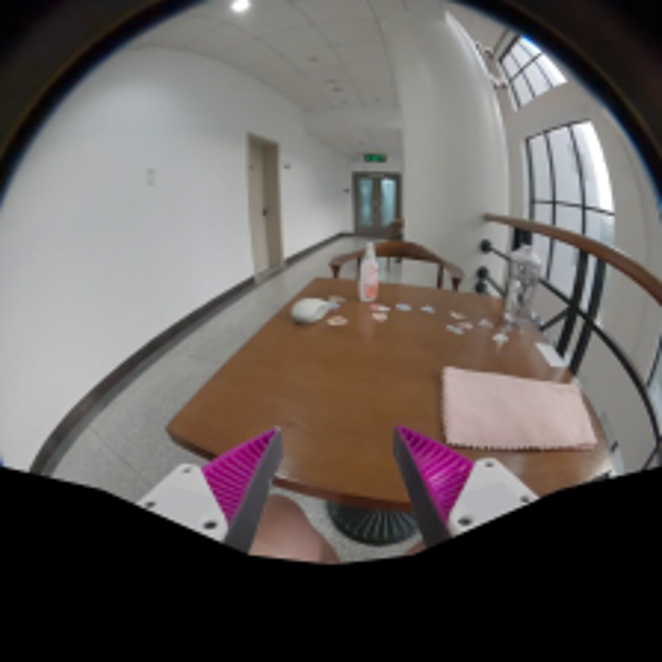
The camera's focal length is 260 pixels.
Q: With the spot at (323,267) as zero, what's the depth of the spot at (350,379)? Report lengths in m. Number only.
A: -3.72
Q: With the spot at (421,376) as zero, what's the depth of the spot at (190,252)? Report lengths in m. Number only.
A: 1.74
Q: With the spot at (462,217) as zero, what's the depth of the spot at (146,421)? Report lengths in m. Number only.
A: -0.34
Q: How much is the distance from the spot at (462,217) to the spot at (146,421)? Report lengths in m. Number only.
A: 2.32
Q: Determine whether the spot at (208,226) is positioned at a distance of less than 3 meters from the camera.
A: yes
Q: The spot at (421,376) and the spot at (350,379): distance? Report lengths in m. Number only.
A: 0.12
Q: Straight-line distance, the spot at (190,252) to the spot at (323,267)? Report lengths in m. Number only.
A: 2.34
